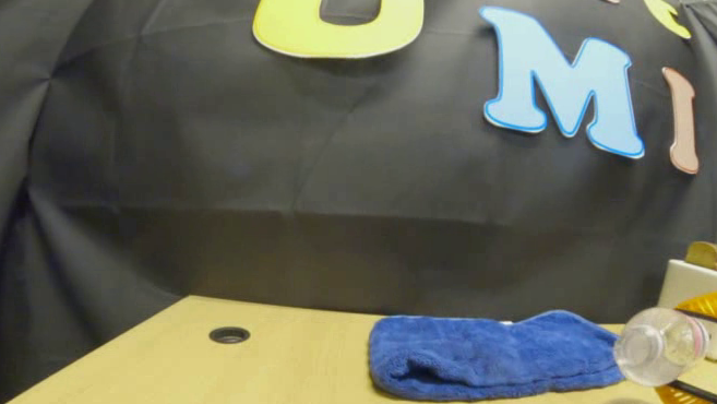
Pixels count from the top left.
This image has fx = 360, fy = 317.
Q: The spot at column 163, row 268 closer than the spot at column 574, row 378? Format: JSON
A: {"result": false}
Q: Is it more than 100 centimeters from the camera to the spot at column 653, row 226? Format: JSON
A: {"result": false}
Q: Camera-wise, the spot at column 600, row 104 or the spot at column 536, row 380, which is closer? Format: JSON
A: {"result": "spot at column 536, row 380"}
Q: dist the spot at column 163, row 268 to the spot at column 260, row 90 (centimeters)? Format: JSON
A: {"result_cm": 40.2}
